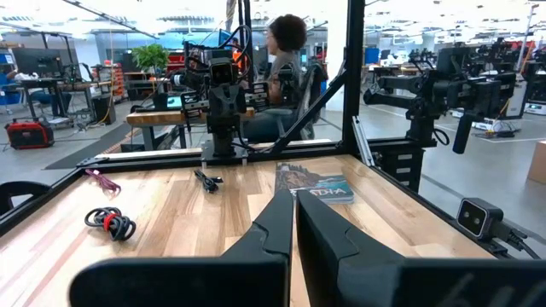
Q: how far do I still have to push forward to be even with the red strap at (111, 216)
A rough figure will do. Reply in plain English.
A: Looking down the gripper's axis, the fingertips are behind the red strap at (111, 216) by 29 centimeters.
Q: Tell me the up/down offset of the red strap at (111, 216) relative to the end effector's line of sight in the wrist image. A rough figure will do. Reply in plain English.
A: Looking through the wrist camera, the vertical separation between the gripper's forward line and the red strap at (111, 216) is 19 centimeters down.
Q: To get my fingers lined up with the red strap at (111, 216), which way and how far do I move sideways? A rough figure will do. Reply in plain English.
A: The left/right gap between the gripper fingers and the red strap at (111, 216) measures 28 centimeters to the left.
